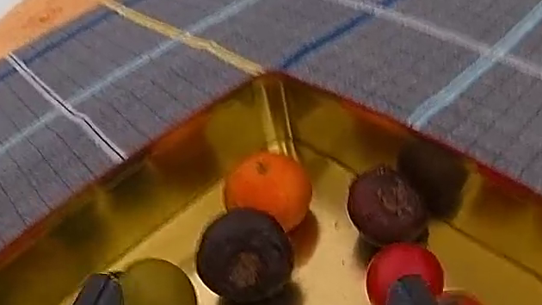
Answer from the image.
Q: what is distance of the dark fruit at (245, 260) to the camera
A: 207 mm
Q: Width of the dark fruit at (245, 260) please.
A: 39 mm
